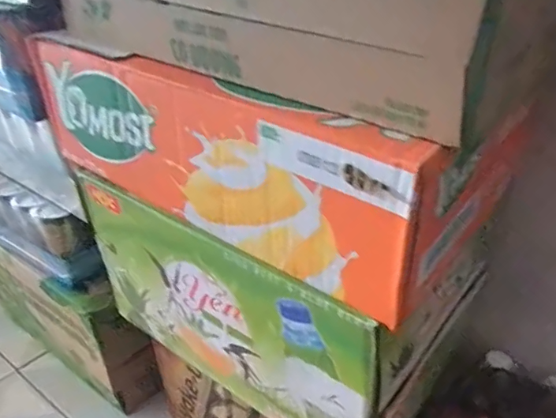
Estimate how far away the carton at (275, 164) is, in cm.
44.4
